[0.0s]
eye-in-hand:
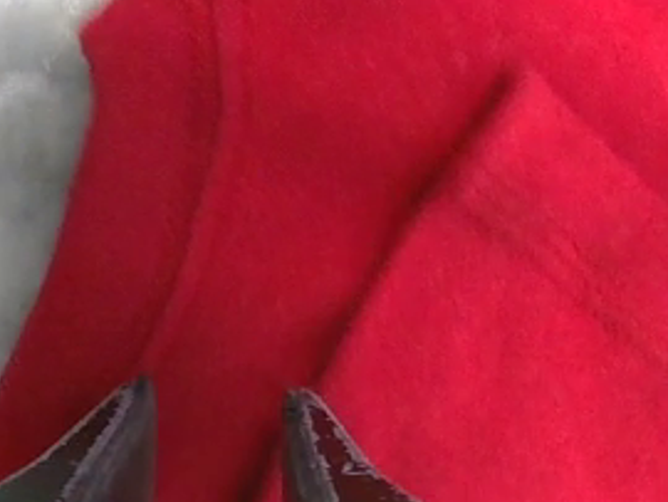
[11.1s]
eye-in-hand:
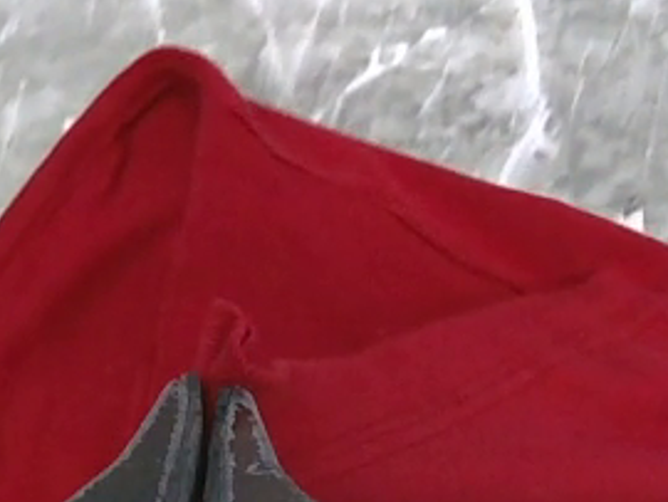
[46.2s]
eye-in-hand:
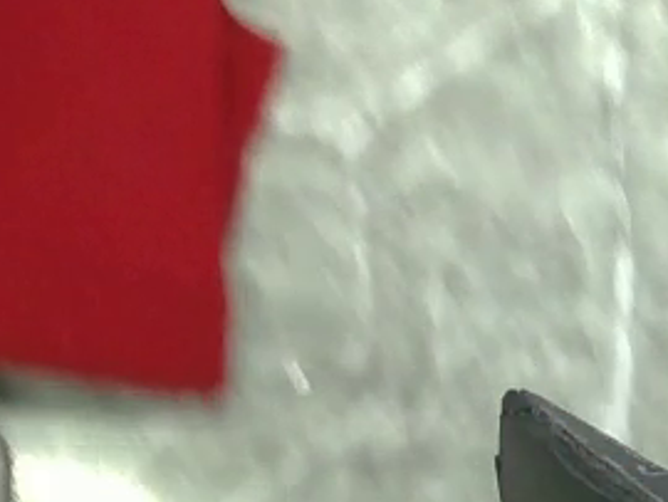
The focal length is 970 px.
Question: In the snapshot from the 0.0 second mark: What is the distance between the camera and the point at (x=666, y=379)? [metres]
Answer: Roughly 0.20 meters.

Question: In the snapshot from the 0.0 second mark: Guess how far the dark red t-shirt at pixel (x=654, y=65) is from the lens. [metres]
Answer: Roughly 0.19 meters.

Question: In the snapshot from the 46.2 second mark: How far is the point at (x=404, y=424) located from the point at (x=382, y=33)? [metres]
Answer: Roughly 0.19 meters.

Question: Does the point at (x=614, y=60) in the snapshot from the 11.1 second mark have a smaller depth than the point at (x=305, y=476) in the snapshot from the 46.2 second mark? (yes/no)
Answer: Yes.

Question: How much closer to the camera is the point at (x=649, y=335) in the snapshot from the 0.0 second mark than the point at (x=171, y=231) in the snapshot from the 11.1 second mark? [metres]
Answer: 0.07 meters.

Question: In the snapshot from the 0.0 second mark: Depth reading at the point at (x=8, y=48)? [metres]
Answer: Roughly 0.14 meters.

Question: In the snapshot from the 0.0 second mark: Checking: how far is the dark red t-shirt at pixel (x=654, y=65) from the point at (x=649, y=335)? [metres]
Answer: Roughly 0.05 meters.

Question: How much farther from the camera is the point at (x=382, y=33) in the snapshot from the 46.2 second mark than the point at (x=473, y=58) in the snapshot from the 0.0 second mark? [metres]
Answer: 0.31 meters.

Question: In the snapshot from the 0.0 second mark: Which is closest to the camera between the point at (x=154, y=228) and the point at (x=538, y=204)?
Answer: The point at (x=154, y=228).

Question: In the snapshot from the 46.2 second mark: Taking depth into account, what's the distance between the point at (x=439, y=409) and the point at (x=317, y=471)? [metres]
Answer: Roughly 0.06 meters.

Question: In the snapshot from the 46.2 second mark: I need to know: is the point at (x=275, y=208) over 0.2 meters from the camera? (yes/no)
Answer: Yes.

